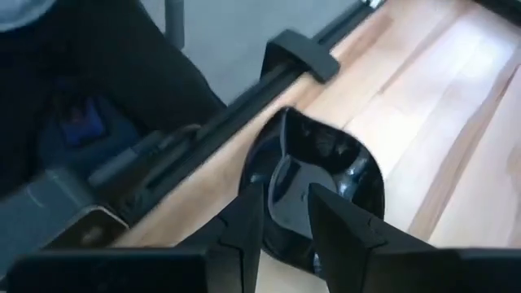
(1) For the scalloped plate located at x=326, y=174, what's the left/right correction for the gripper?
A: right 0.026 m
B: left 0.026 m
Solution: A
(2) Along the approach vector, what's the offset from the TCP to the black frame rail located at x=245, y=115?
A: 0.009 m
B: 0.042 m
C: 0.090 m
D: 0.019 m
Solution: C
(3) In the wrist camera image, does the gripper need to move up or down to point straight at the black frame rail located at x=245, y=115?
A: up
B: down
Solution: A
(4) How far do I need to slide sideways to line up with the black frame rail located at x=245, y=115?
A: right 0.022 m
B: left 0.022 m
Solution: B
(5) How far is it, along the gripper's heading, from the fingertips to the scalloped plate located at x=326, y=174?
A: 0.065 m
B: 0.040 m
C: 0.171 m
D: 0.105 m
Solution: B
